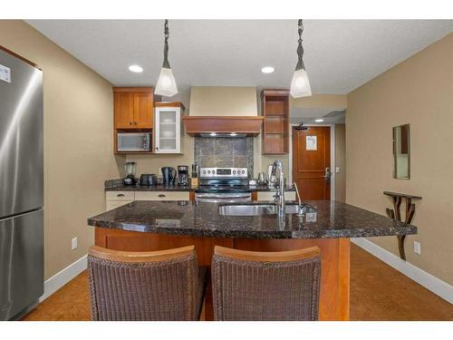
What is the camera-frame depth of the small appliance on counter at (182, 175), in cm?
381.4
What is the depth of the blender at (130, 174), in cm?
387.7
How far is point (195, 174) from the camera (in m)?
3.65
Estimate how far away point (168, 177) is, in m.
3.76
